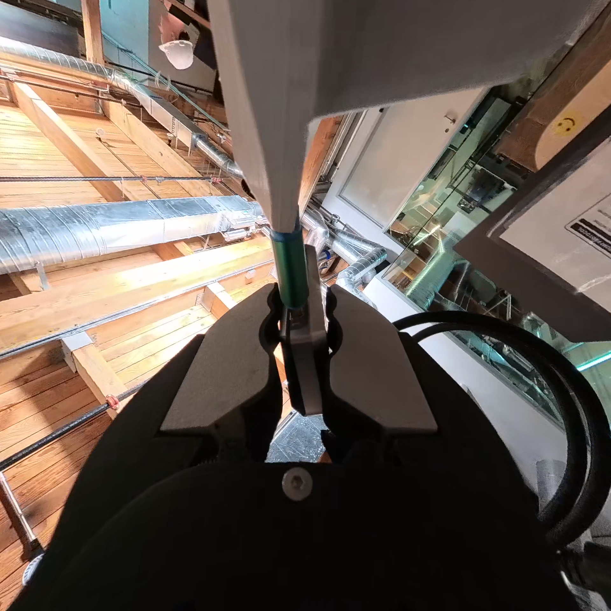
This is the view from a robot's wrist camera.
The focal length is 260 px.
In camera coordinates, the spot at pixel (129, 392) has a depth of 1.7 metres.
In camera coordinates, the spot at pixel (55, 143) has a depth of 3.7 metres.
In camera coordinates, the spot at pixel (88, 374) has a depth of 1.8 metres.
